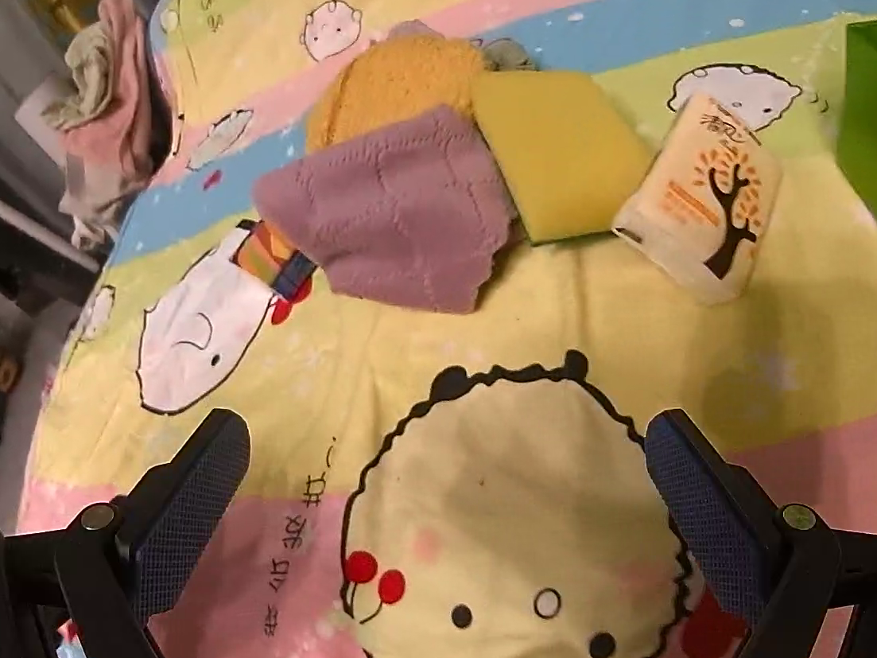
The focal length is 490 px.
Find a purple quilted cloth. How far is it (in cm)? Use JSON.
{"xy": [405, 211], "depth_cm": 21.5}
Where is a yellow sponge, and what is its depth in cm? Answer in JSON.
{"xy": [569, 160], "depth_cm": 20.9}
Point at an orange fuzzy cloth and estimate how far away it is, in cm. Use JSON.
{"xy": [401, 78], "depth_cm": 27.4}
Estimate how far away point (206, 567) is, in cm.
19.5
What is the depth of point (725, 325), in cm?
16.5
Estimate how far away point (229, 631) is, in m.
0.165
